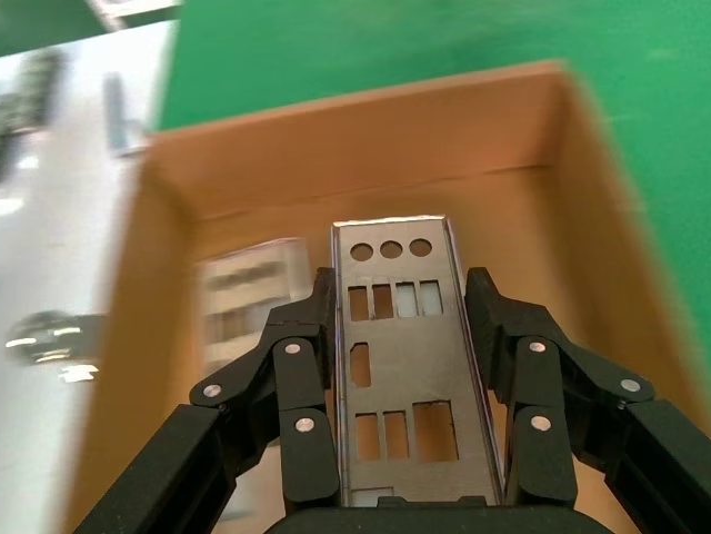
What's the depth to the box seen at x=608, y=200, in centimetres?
18.6 centimetres
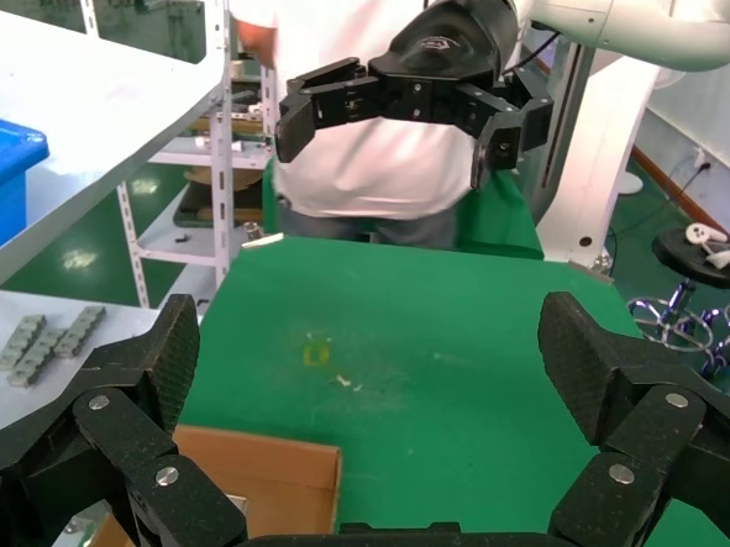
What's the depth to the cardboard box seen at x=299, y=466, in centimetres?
51.1 centimetres
